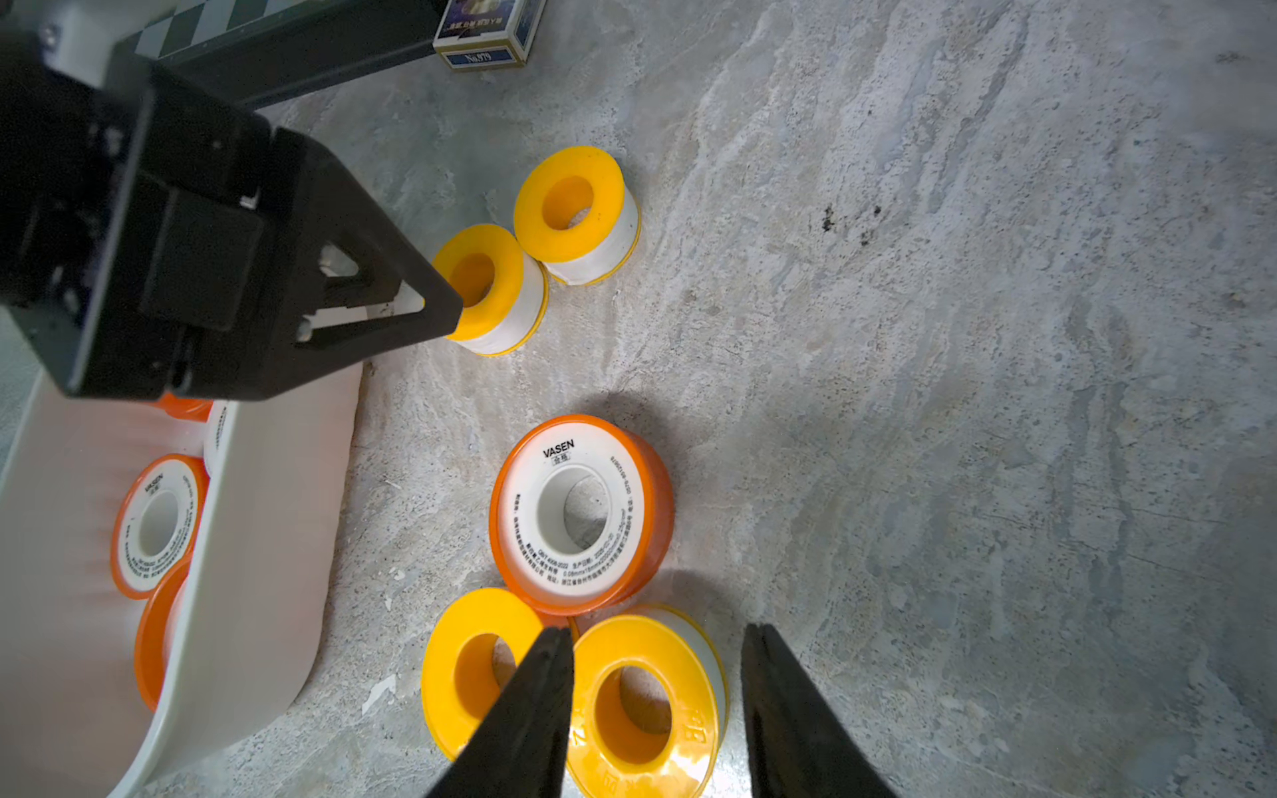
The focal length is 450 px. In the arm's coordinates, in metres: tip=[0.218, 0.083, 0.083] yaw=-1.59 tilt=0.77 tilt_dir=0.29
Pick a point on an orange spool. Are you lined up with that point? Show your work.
Orange spool: at (578, 463)
Spot straight below the gripper: (710, 596)
Error right in the picture ≈ -0.046 m
Error up in the picture ≈ 0.045 m
Picture right, in the arm's axes = (cos(yaw), sin(yaw)) = (cos(-1.59), sin(-1.59)) = (-0.019, -1.000)
Picture up, in the arm's axes = (-sin(yaw), cos(yaw)) = (1.000, -0.019)
Move = error right · picture right + error up · picture up = -0.046 · (-0.019, -1.000) + 0.045 · (1.000, -0.019) = (0.046, 0.045) m
Target = tip + move = (0.218, 0.083) + (0.046, 0.045) = (0.264, 0.128) m
Distance to move = √(0.046² + 0.045²) = 0.064 m
Lined up (within 0.02 m)? 0.064 ≥ 0.02, so no
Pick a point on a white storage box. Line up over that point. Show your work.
White storage box: at (294, 486)
Spot straight below the gripper: (710, 596)
Error right in the picture ≈ -0.184 m
Error up in the picture ≈ 0.039 m
Picture right, in the arm's axes = (cos(yaw), sin(yaw)) = (cos(-1.59), sin(-1.59)) = (-0.019, -1.000)
Picture up, in the arm's axes = (-sin(yaw), cos(yaw)) = (1.000, -0.019)
Move = error right · picture right + error up · picture up = -0.184 · (-0.019, -1.000) + 0.039 · (1.000, -0.019) = (0.042, 0.183) m
Target = tip + move = (0.218, 0.083) + (0.042, 0.183) = (0.260, 0.266) m
Distance to move = √(0.042² + 0.183²) = 0.188 m
Already lined up (within 0.02 m)? 0.188 ≥ 0.02, so no
